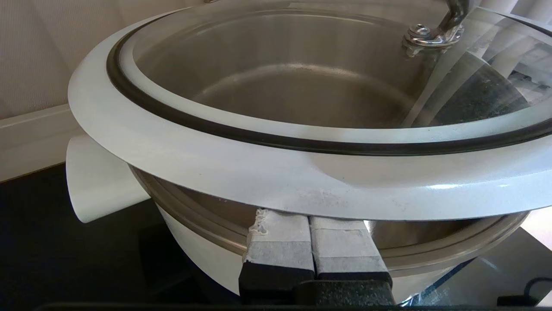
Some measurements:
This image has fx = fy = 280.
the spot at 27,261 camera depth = 24.3 cm
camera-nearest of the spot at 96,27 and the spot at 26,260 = the spot at 26,260
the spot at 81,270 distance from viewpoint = 23.9 cm
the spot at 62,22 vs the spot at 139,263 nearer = the spot at 139,263
